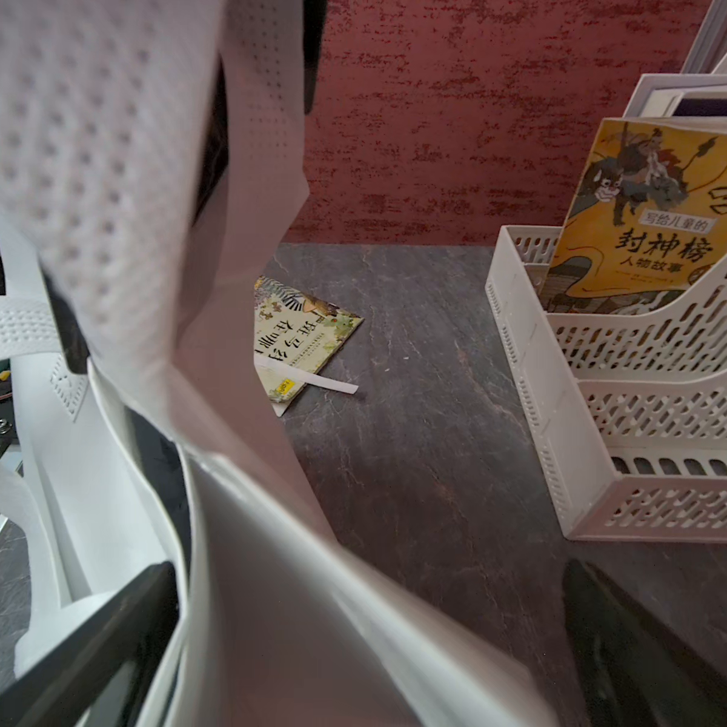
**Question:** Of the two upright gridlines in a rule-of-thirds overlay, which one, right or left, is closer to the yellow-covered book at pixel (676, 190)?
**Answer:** right

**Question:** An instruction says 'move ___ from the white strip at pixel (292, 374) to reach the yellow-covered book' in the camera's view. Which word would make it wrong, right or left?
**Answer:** left

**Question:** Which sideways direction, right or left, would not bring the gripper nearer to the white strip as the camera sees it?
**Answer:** right

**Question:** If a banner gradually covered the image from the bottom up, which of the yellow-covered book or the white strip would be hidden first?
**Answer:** the white strip

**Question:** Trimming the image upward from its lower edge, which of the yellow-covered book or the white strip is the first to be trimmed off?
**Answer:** the white strip

